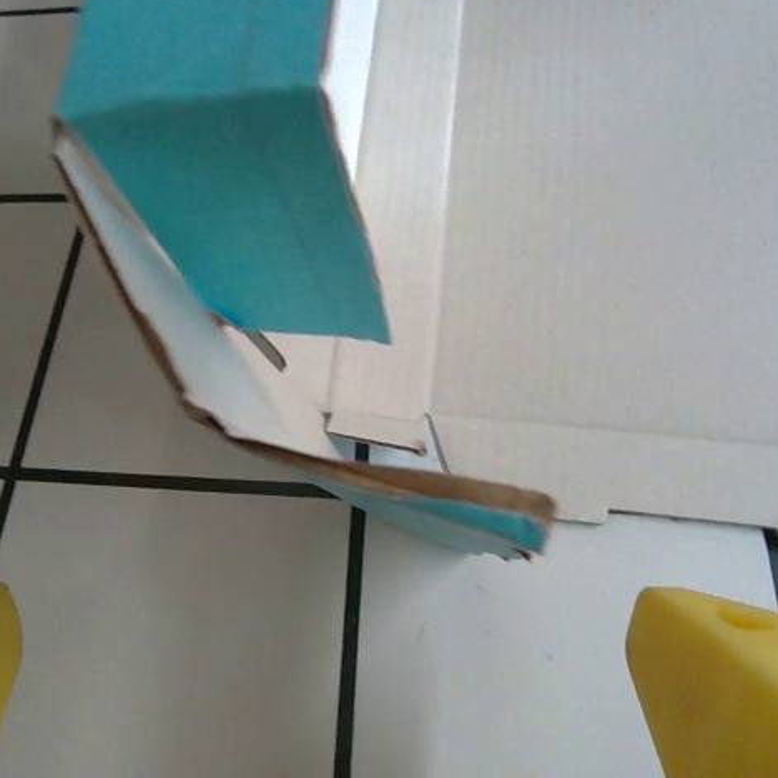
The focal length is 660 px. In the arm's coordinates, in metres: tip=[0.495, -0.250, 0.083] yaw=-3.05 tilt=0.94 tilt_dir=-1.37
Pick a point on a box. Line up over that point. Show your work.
Box: at (595, 183)
Where the gripper would land: (364, 658)
Offset right in the picture ≈ 0.077 m
Offset up in the picture ≈ 0.137 m
Picture right, in the arm's axes = (cos(yaw), sin(yaw)) = (cos(-3.05), sin(-3.05)) = (-0.996, -0.091)
Picture up, in the arm's axes = (-sin(yaw), cos(yaw)) = (0.091, -0.996)
Move = offset right × picture right + offset up × picture up = 0.077 × (-0.996, -0.091) + 0.137 × (0.091, -0.996) = (-0.064, -0.143) m
Goal = tip + move = (0.495, -0.250) + (-0.064, -0.143) = (0.431, -0.393) m
Length of the move = √((-0.064)² + (-0.143)²) = 0.157 m
Lined up already (within 0.02 m)? 0.157 ≥ 0.02, so no
